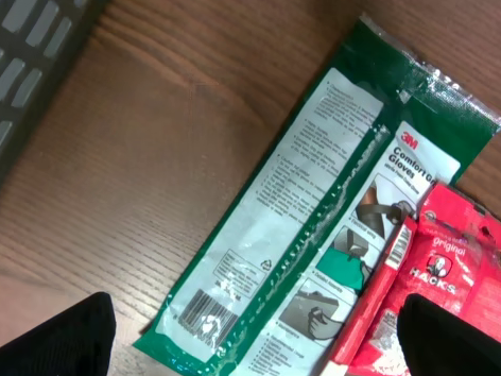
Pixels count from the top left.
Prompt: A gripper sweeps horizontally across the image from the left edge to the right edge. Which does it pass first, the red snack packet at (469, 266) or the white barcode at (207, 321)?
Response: The white barcode

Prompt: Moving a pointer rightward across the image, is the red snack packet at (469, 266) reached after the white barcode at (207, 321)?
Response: Yes

